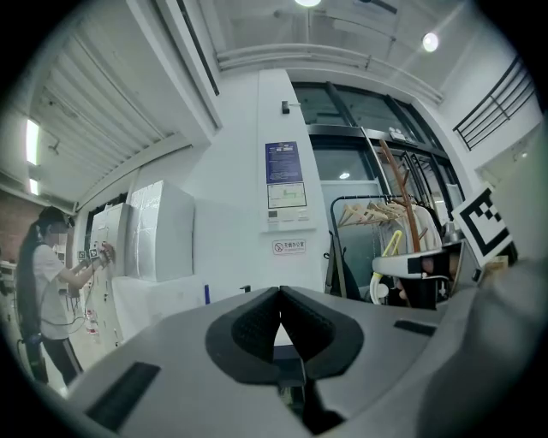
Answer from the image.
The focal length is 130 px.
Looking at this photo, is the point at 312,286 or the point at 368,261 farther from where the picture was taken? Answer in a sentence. The point at 368,261 is the farther one.
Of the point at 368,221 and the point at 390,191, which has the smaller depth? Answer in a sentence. The point at 368,221 is nearer.
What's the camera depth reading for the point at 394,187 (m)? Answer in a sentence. The depth is 1.29 m.
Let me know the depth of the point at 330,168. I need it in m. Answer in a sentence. It's about 1.50 m away.
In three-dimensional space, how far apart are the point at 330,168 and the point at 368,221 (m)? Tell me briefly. Around 0.86 m.
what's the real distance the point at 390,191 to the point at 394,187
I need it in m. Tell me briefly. roughly 0.11 m
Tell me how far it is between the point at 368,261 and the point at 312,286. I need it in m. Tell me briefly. About 0.83 m.
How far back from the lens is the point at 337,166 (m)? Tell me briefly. 1.50 m from the camera.
